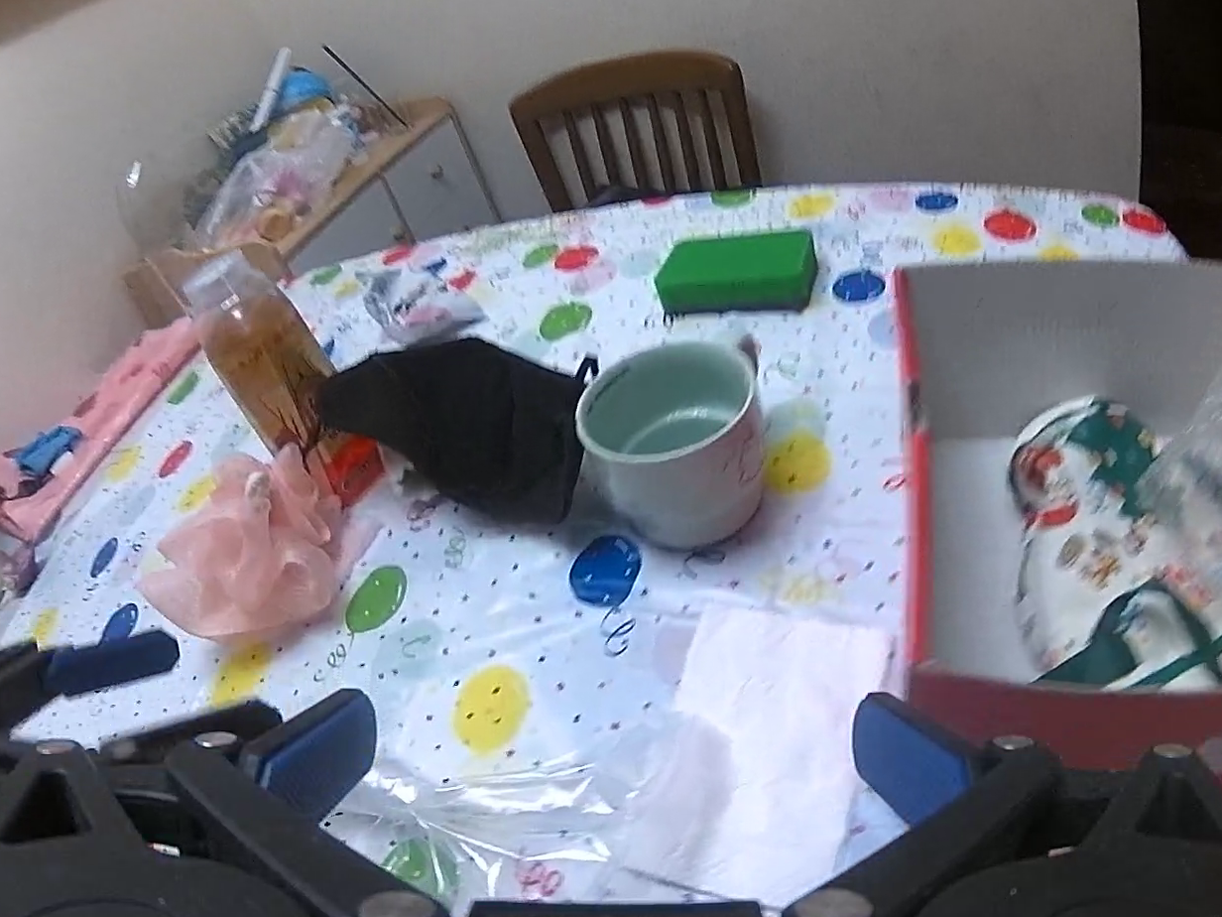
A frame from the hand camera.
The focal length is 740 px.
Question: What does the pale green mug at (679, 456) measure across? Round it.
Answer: 3 inches

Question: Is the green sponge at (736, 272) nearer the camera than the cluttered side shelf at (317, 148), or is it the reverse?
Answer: The green sponge

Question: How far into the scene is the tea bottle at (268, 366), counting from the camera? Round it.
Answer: 15 inches

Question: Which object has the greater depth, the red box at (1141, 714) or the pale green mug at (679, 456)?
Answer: The pale green mug

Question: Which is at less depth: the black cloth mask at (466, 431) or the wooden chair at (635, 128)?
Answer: The black cloth mask

